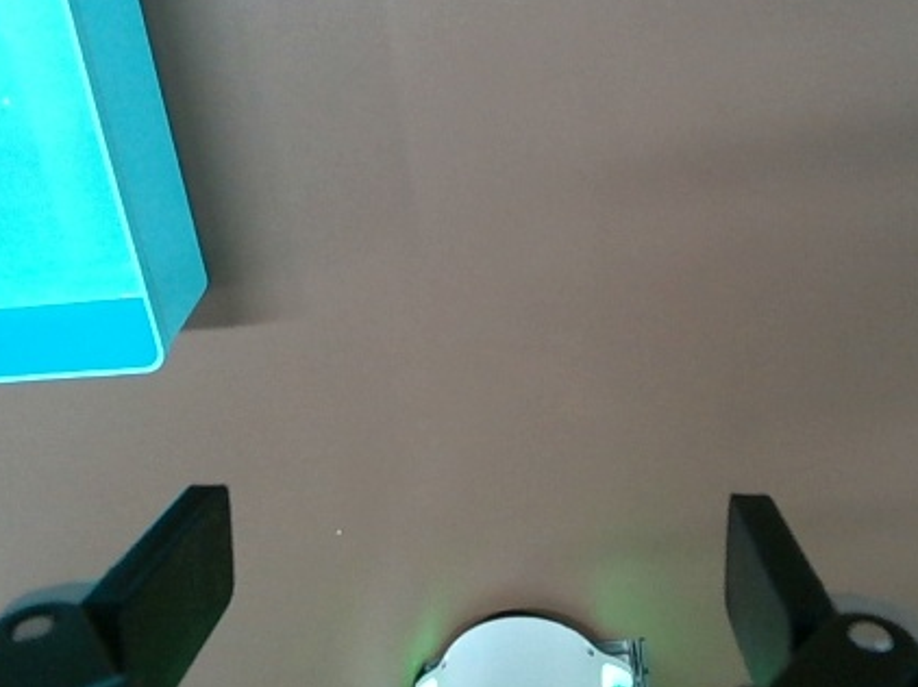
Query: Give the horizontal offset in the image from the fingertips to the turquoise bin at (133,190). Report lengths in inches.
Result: left by 9.2 inches
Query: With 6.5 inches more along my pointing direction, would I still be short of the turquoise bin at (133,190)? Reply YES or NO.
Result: YES
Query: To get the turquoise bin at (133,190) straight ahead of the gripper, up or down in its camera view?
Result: up
